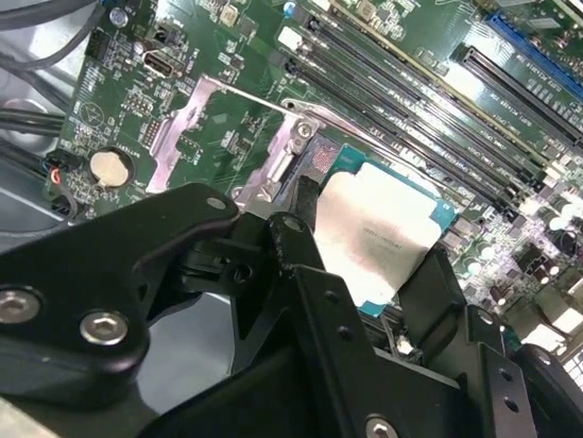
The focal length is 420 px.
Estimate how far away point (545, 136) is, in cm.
22.3
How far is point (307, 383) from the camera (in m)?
0.073
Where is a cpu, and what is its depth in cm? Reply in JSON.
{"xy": [372, 245], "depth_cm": 14.4}
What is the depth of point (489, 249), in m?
0.250
